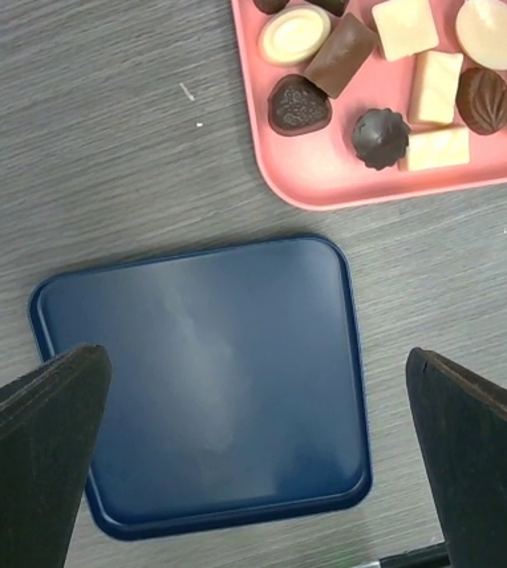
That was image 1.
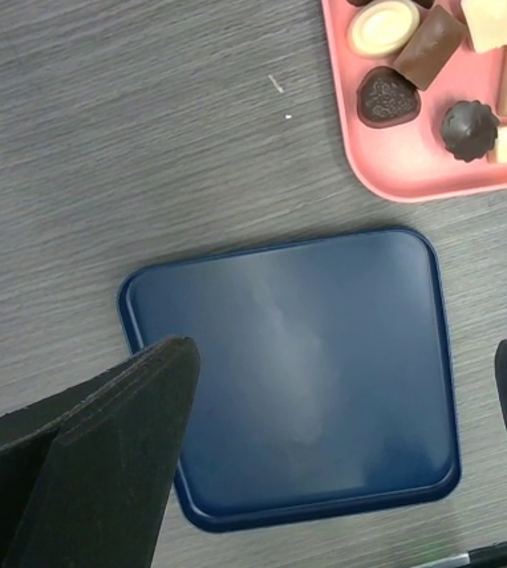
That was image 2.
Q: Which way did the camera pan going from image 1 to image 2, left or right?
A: left
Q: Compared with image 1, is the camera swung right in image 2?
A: no
